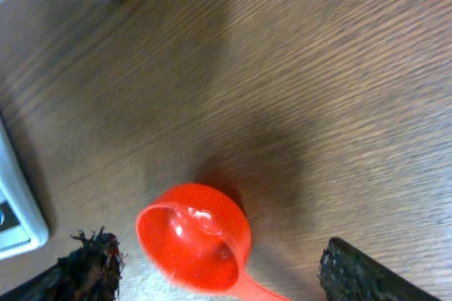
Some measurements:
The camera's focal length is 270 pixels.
The horizontal offset in the image from the tool tip to the red plastic scoop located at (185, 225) is 2.2 centimetres to the left.
With the gripper as reference, the scale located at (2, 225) sits to the left.
In the pointing direction, the distance still to close between the jaws and the scale is 11.8 centimetres.
